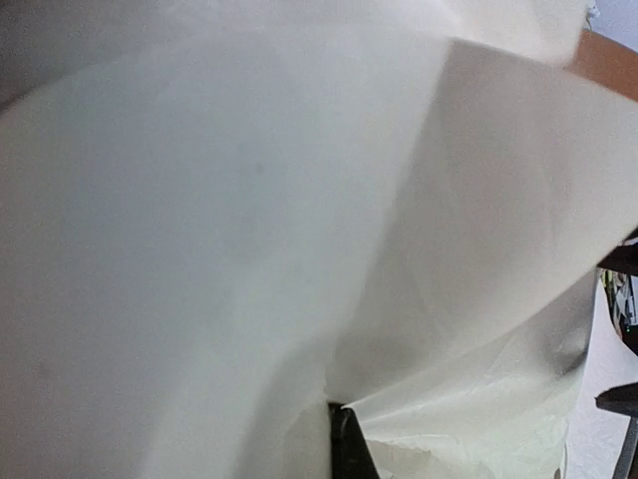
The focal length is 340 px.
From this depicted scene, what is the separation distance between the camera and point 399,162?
137mm

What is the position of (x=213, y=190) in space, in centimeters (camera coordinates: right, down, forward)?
(-3.7, -2.0, 10.5)

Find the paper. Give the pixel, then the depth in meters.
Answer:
[249,200], 0.110 meters

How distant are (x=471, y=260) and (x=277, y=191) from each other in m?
0.091

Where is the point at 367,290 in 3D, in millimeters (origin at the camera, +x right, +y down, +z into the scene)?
(15, 15, 121)

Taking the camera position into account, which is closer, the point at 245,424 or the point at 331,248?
the point at 245,424

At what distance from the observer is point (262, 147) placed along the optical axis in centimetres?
11.4

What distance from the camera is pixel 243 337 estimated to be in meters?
0.101

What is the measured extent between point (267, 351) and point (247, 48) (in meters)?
0.114

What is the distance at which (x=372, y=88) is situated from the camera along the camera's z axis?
137mm

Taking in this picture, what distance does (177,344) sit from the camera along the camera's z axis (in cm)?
9.1

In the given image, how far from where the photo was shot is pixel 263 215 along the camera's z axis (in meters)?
0.111

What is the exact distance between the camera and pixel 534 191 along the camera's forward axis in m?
0.169

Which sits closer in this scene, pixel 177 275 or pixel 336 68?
pixel 177 275

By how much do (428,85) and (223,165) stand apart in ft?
0.363

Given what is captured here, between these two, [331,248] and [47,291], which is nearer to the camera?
[47,291]

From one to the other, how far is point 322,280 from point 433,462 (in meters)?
0.101

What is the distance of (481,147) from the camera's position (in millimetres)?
159
